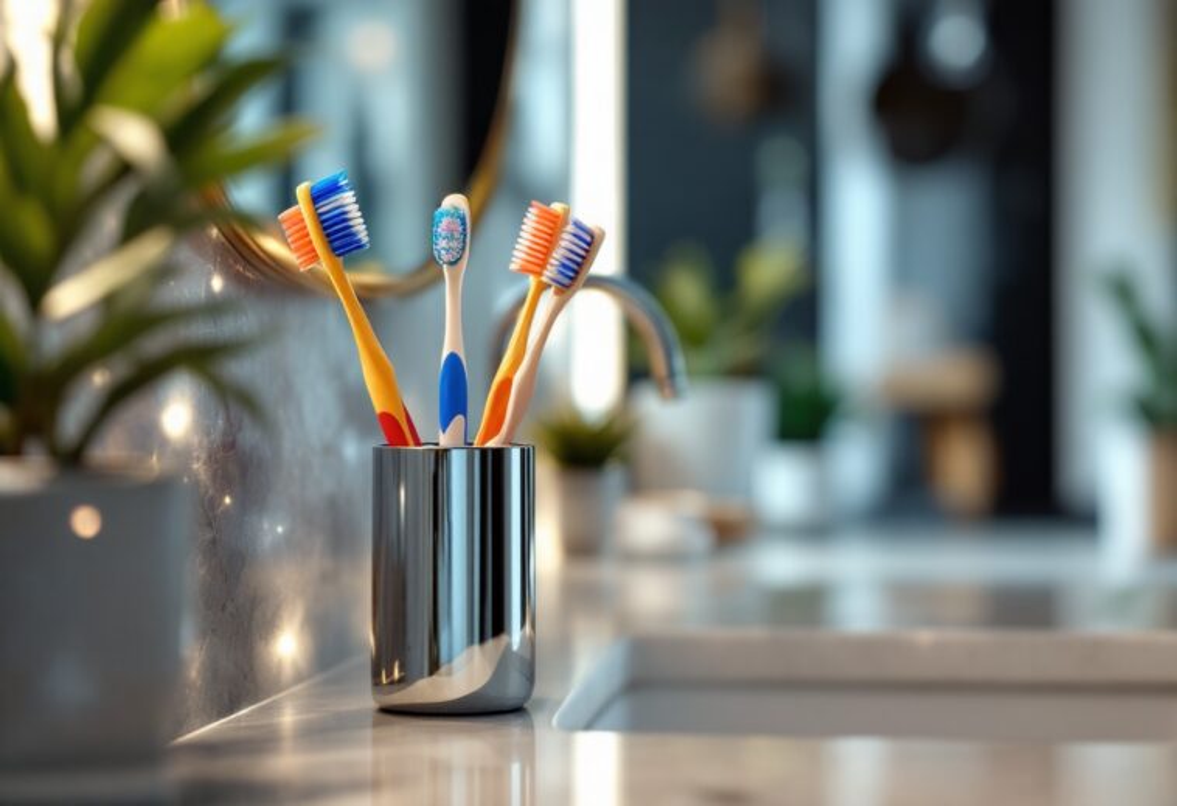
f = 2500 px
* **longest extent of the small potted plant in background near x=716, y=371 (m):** 0.215
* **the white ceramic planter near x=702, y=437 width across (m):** 0.122
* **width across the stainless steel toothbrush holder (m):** 0.066
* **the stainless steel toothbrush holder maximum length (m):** 0.109
